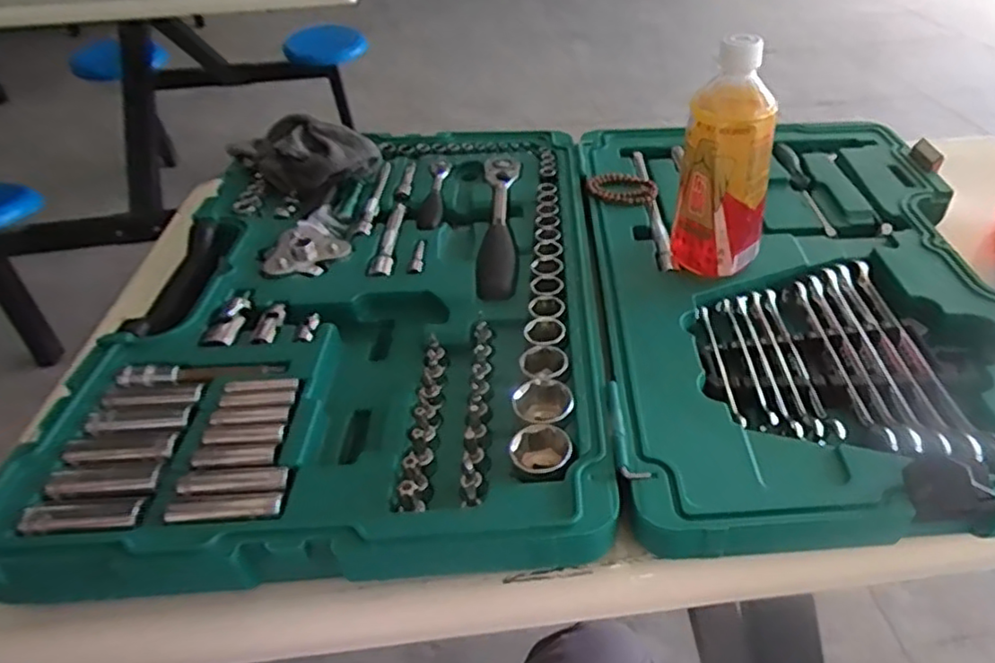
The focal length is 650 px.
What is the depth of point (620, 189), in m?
0.666
